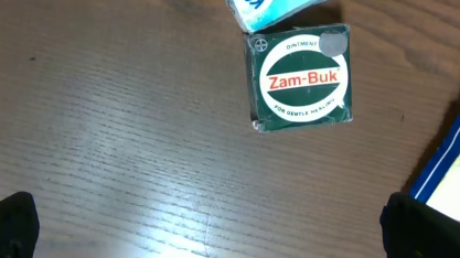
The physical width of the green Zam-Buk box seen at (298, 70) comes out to 2.5 in.
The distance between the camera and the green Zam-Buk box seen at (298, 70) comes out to 8.8 in.
